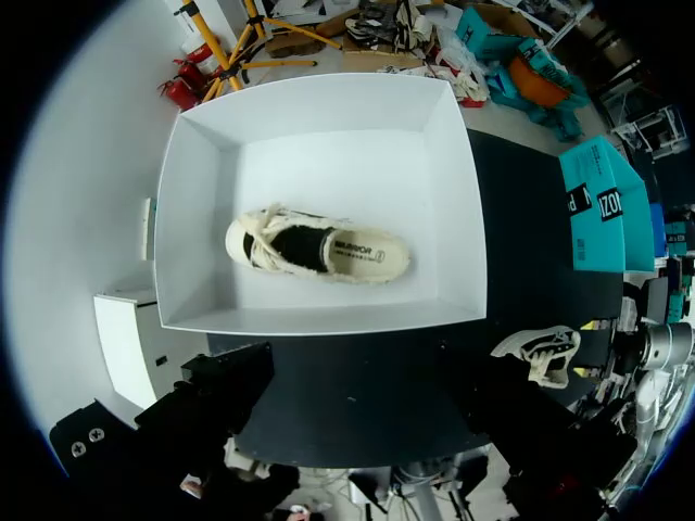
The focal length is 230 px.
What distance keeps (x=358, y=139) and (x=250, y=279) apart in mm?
289

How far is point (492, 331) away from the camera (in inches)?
13.70

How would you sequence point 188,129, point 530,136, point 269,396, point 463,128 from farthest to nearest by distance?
point 530,136 > point 269,396 > point 188,129 > point 463,128

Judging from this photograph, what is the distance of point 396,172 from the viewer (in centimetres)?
34.0

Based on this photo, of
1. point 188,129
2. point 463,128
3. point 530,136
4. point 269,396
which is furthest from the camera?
point 530,136

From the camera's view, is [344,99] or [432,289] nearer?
[344,99]

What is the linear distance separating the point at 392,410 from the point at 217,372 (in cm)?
37.5

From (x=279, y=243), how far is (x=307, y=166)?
0.147 metres

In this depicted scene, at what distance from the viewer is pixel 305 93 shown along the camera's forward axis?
231mm

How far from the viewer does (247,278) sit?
34.1cm

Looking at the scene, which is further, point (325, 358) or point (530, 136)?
point (530, 136)

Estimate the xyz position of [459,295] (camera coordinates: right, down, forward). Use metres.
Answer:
(0.131, 0.035, 0.262)

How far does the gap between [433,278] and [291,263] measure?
0.702 ft

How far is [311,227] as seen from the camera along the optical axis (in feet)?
0.882

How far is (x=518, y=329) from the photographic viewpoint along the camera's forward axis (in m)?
0.349

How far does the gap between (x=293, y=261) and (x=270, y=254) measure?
0.096 ft

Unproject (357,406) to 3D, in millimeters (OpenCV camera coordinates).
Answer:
(6, 241, 345)

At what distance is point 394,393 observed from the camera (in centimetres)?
34.6

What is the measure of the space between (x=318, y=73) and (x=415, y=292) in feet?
5.186

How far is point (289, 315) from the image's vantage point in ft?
0.937

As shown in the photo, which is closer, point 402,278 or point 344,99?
point 344,99

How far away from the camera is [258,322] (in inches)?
9.66

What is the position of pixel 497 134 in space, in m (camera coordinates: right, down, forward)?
(0.945, -0.878, 1.103)
